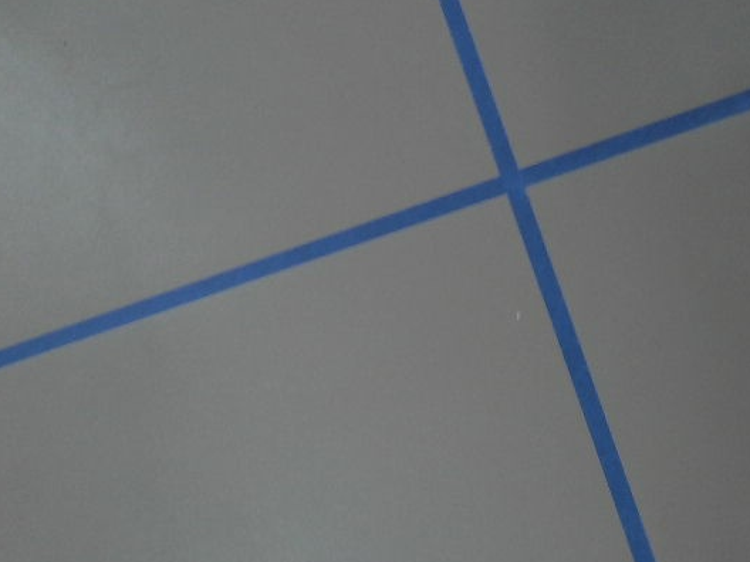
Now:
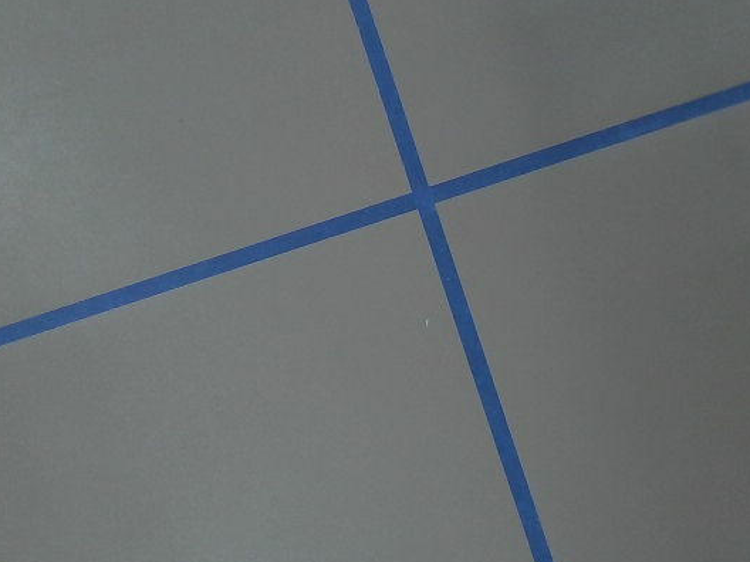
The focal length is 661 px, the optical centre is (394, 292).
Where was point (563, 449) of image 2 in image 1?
[669, 451]
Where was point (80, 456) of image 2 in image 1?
[157, 455]
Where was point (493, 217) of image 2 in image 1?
[589, 201]
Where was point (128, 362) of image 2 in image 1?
[205, 358]
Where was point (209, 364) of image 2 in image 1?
[288, 359]
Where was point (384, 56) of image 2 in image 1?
[468, 32]
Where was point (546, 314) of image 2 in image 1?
[648, 305]
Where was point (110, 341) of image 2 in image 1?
[187, 336]
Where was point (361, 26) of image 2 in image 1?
[443, 1]
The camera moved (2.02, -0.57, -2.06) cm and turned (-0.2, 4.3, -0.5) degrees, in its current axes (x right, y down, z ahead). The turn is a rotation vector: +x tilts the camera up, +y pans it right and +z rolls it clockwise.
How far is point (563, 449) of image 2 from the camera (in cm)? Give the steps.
Match in image 1: (669, 451)
Lens distortion: small
Without the rotation = (669, 451) rotated by (0.2, -4.3, 0.5) degrees = (611, 446)
Shift in x = 611 − 563 = 48 px
Pixels from centre = 611 − 394 = 217 px
Depth = (focal length × move right − pixels from centre × move ahead) / shift = (661 × 2.02 − 217 × (-2.06)) / 48 = (1335.22 − (-447.02)) / 48 = 1782.24 / 48 = 37.1 cm
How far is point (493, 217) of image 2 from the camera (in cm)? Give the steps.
Match in image 1: (589, 201)
Lens distortion: small
Without the rotation = (589, 201) rotated by (0.2, -4.3, 0.5) degrees = (537, 202)
Shift in x = 537 − 493 = 44 px
Pixels from centre = 537 − 394 = 143 px
Depth = (focal length × move right − pixels from centre × move ahead) / shift = (661 × 2.02 − 143 × (-2.06)) / 44 = (1335.22 − (-294.58)) / 44 = 1629.8 / 44 = 37.0 cm
